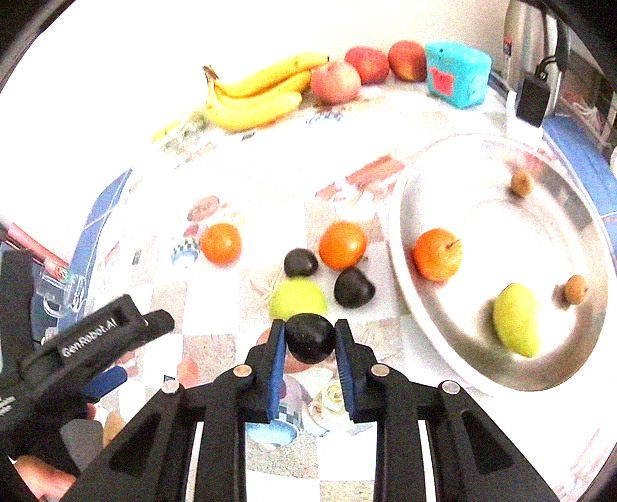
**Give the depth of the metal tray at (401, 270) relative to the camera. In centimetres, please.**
13.8 centimeters

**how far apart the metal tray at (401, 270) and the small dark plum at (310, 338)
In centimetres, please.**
7.1 centimeters

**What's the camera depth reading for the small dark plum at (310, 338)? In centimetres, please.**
10.9 centimeters

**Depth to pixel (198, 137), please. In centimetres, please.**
38.1 centimeters

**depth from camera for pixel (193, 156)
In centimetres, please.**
34.4 centimeters

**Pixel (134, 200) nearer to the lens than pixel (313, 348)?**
no

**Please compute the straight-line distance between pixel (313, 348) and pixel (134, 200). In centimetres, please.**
45.2 centimeters

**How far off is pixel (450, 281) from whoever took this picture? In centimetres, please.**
15.4 centimeters

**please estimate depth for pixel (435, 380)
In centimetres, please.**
13.1 centimeters

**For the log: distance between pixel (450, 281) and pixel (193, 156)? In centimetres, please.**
41.0 centimeters

